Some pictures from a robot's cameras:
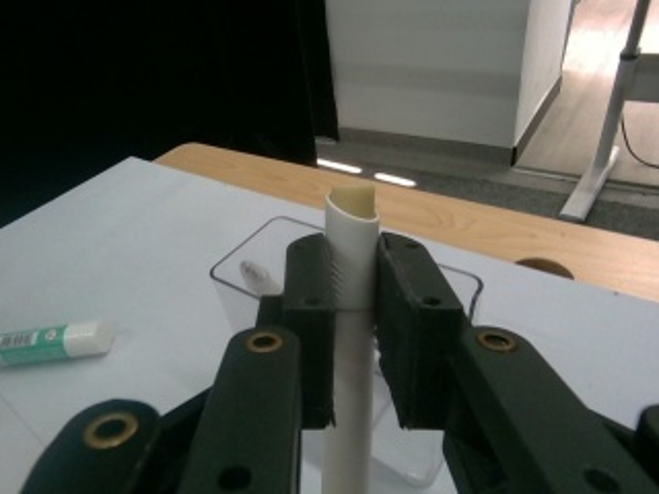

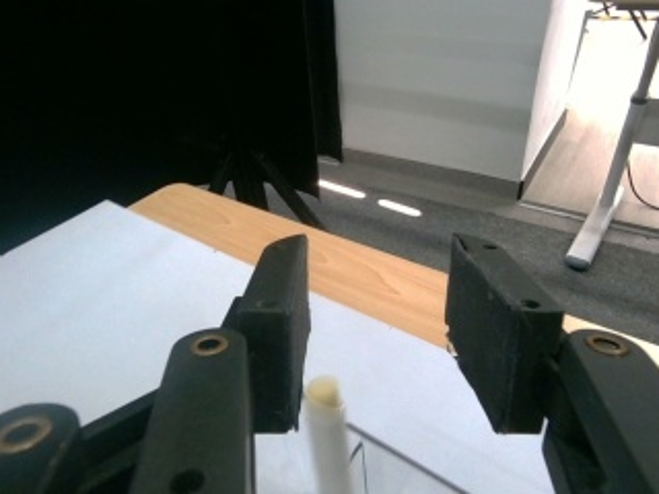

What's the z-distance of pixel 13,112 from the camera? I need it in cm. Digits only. 84.6
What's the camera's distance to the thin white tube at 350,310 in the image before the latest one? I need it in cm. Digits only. 10.1
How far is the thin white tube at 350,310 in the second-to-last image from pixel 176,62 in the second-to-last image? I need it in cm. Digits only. 131.1
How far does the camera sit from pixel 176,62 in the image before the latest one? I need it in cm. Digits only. 122.2
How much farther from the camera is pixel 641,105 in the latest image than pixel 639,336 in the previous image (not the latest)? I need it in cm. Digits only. 96.9
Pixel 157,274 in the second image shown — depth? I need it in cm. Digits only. 42.3
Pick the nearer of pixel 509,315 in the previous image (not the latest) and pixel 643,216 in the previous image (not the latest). pixel 509,315 in the previous image (not the latest)
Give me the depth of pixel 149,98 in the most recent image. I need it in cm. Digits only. 110.4
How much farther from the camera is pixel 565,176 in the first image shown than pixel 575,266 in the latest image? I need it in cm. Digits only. 27.5
